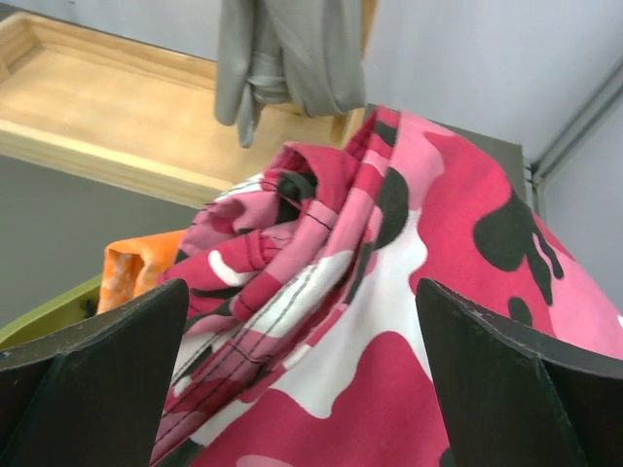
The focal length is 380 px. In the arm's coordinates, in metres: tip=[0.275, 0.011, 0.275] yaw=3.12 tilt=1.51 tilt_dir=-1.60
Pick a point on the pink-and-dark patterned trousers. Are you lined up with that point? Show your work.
Pink-and-dark patterned trousers: at (389, 322)
Where the gripper would land if lowered straight down: (299, 297)
Gap right in the image ≈ 0.044 m
Gap up in the image ≈ 0.001 m
Image right, in the arm's axes = (cos(yaw), sin(yaw)) = (cos(3.12), sin(3.12)) = (-1.000, 0.022)
Image up, in the arm's axes = (-sin(yaw), cos(yaw)) = (-0.022, -1.000)
Move = gap right × image right + gap up × image up = 0.044 × (-1.000, 0.022) + 0.001 × (-0.022, -1.000) = (-0.044, 0.000) m
Goal = tip + move = (0.275, 0.011) + (-0.044, 0.000) = (0.231, 0.011) m
Length of the move = √((-0.044)² + 0.000²) = 0.044 m
Lined up (within 0.02 m)? 0.044 ≥ 0.02, so no
